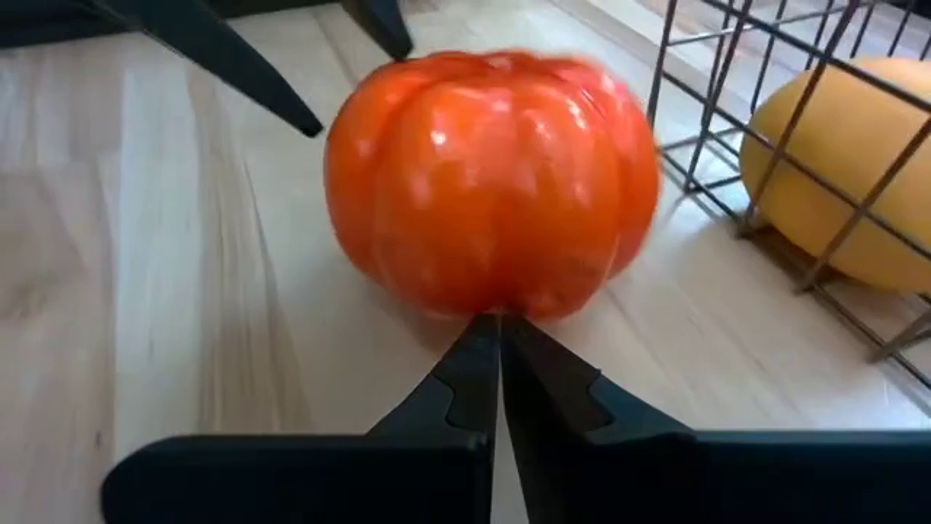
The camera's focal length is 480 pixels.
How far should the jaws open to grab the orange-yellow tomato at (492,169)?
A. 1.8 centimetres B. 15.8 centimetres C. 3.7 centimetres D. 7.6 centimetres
D. 7.6 centimetres
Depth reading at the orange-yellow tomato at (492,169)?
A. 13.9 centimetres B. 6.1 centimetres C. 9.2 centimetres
C. 9.2 centimetres
